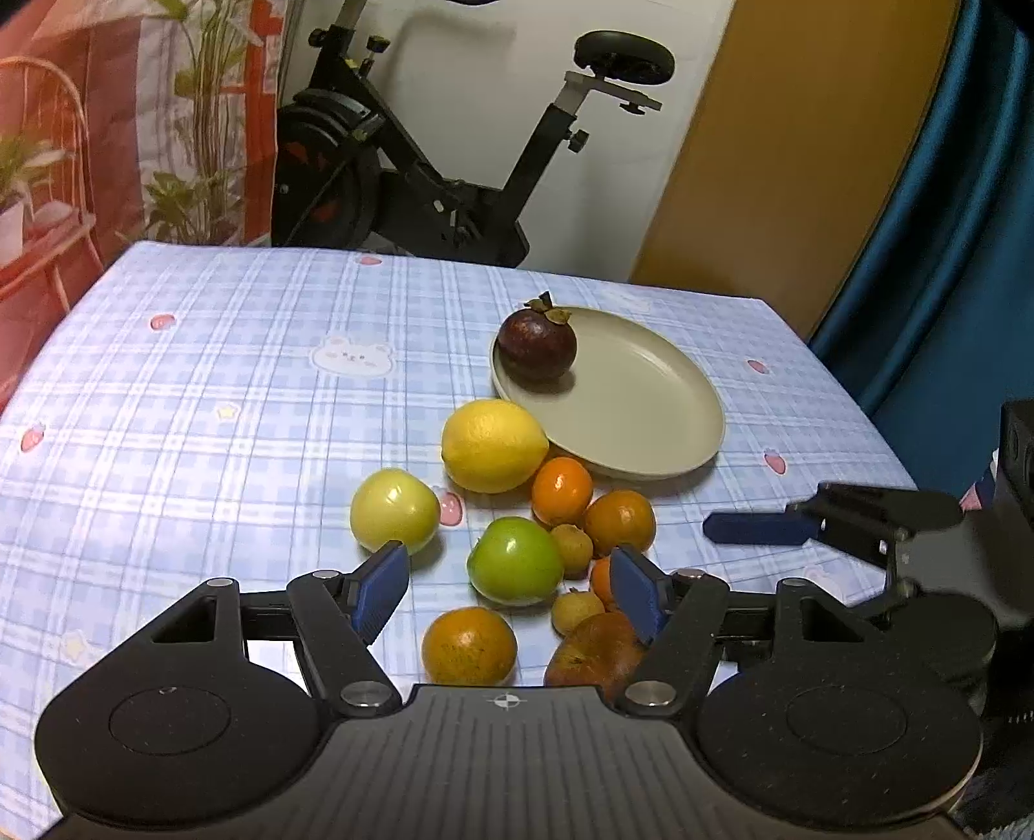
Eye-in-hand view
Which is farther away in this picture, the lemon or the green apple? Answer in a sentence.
The farther one is the lemon.
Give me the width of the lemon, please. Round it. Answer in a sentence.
I'd say 0.06 metres.
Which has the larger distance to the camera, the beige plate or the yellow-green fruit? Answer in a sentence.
The beige plate sits farther back.
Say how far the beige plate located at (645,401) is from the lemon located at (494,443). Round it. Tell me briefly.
Just about 0.17 metres.
